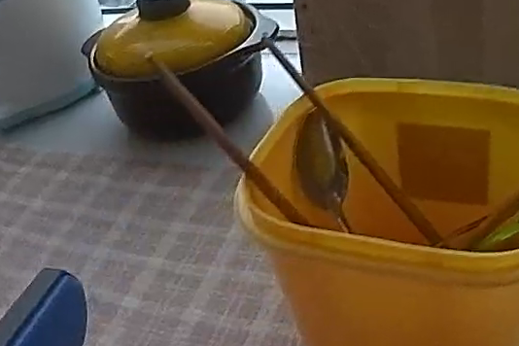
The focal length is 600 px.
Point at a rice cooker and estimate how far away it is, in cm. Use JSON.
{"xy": [23, 14], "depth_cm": 54.6}
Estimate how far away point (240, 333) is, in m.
0.348
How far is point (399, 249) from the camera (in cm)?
20.6
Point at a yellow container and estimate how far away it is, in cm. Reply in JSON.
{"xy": [401, 321], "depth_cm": 23.1}
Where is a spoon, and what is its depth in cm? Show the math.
Pixel: (321, 158)
Opposite edges: (310, 111), (329, 212)
Apparent size = √((329 − 310)² + (212 − 111)²) = 103 px
Physical size ≈ 5.3 cm
Depth = focal length × physical size / apparent size = 600 × 5.3 / 103 = 30.9 cm
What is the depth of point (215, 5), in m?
0.556
